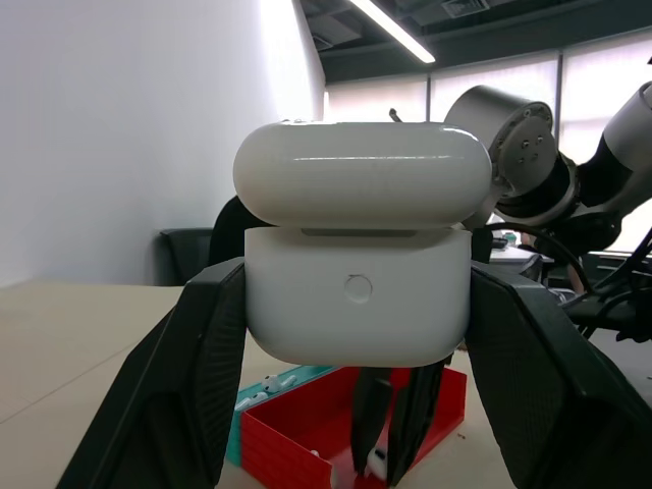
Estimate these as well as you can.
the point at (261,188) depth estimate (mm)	77
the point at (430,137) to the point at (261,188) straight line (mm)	34
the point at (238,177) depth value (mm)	80
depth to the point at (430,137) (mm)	77
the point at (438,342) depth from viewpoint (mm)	84
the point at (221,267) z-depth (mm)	91
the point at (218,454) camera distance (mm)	72
